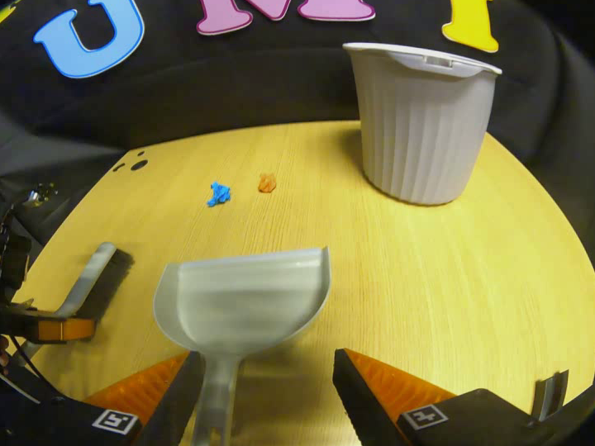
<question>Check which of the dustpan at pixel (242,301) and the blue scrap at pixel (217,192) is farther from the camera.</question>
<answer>The blue scrap.</answer>
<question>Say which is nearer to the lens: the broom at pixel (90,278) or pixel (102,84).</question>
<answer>The broom at pixel (90,278).</answer>
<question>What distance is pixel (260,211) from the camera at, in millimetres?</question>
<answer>407 millimetres.</answer>
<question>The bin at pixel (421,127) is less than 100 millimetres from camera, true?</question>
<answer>No.</answer>
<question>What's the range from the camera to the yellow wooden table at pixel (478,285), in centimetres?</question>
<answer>26.9 centimetres.</answer>
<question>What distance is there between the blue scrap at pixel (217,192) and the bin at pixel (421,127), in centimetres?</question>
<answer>32.7 centimetres.</answer>
